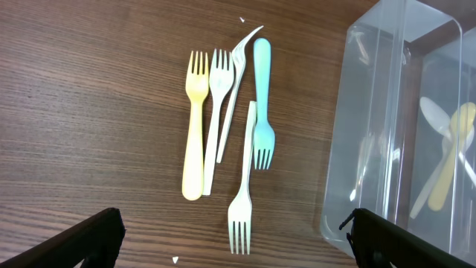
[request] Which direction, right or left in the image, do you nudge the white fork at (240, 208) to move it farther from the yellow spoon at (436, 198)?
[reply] left
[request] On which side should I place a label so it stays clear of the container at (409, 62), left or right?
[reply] left
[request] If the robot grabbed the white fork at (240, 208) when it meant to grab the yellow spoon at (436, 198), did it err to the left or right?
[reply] left
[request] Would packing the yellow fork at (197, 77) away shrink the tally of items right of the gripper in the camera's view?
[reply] no
